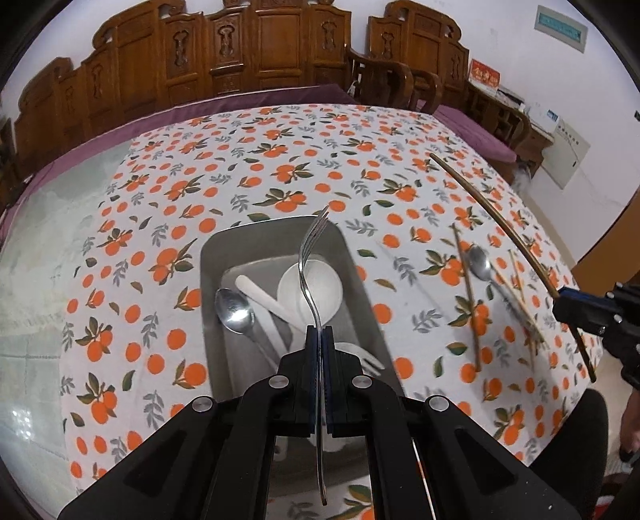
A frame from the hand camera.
Q: Is the camera more than 0.1 m away from the grey tray @ (x=213, y=257)? Format: JSON
A: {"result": true}
Q: Tell me how far into the scene pixel (x=187, y=211) sits, measured from the camera. (in m) Format: JSON
A: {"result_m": 0.285}
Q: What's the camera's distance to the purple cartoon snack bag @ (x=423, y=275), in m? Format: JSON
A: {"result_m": null}
Q: is there a metal spoon here
Format: JSON
A: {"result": true}
Q: how far away is pixel (x=186, y=95) from the camera in this shot
(in m) Format: JSON
A: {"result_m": 0.802}
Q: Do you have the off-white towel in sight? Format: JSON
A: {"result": false}
Q: need distance pixel (x=309, y=111) to the white spoon @ (x=316, y=286)
(in m) Format: JSON
A: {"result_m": 0.481}
